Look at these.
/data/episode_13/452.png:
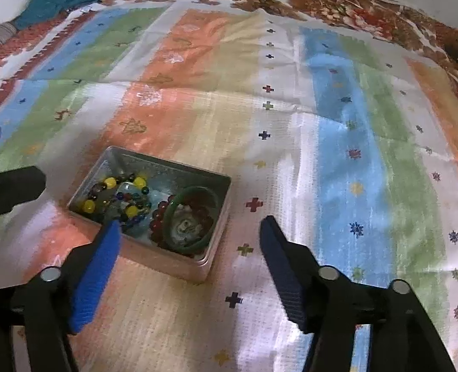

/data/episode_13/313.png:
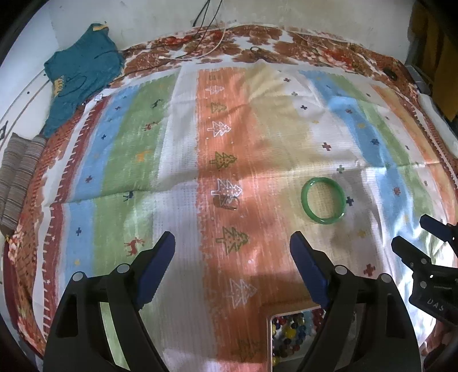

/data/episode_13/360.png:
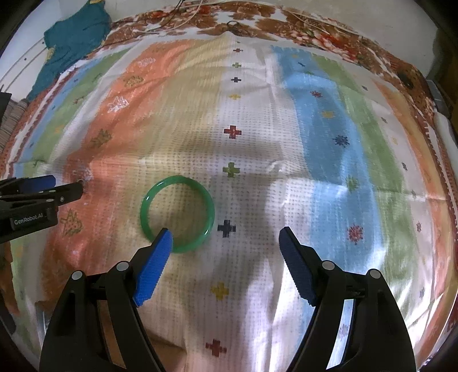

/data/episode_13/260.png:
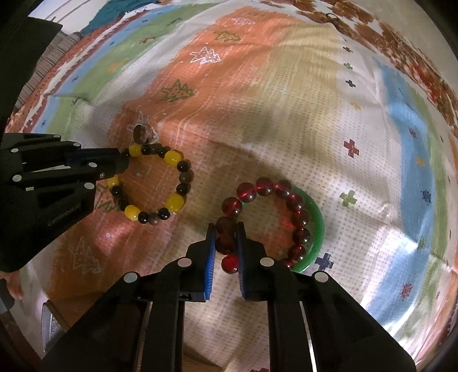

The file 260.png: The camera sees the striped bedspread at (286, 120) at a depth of 5.5 inches.
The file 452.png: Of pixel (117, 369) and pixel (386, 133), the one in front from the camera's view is pixel (117, 369).
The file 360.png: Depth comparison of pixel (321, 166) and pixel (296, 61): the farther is pixel (296, 61).
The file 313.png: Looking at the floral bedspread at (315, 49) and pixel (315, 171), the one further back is the floral bedspread at (315, 49).
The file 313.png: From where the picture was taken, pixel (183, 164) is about 10.7 inches away.
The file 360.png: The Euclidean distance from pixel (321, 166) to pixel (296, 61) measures 11.0 inches.
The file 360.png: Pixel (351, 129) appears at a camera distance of 8.0 inches.
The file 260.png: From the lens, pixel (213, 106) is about 5.9 inches away.
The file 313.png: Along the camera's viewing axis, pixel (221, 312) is 6.5 inches out.
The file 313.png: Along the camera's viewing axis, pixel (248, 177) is 9.7 inches out.
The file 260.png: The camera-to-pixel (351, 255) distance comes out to 4.3 inches.
